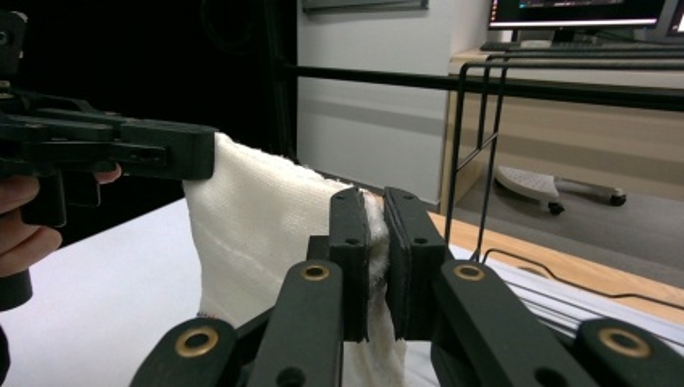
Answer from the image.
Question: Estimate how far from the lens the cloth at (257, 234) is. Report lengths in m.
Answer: The camera is 0.165 m from the cloth at (257, 234).

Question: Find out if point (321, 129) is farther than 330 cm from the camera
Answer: nope

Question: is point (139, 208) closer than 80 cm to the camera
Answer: nope

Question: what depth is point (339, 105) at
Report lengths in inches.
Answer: 70.8 in or so.

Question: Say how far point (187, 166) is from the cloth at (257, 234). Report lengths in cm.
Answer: Approximately 4.5 cm.

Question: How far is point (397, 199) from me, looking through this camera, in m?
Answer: 0.087 m.

